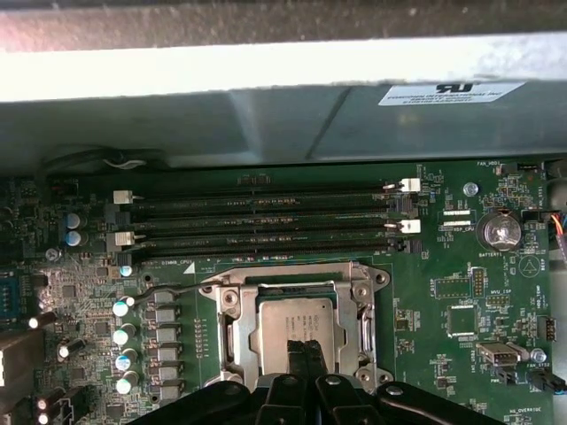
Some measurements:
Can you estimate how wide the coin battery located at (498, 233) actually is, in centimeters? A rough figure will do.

2 cm.

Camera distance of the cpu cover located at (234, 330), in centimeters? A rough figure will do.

18 cm.

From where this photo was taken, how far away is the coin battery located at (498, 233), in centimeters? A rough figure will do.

19 cm.

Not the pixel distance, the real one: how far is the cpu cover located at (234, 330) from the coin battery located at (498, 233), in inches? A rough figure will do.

6 in.

